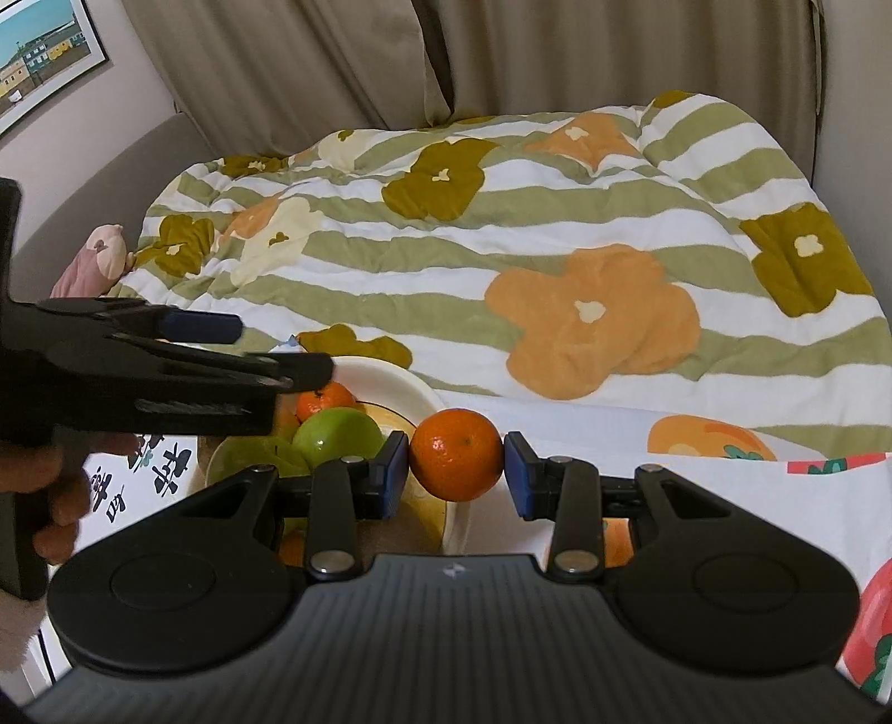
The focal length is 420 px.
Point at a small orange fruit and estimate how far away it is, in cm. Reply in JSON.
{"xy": [456, 458], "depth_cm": 12.9}
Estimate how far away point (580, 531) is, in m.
0.066
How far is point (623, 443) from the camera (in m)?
0.227
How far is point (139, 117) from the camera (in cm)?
110.6
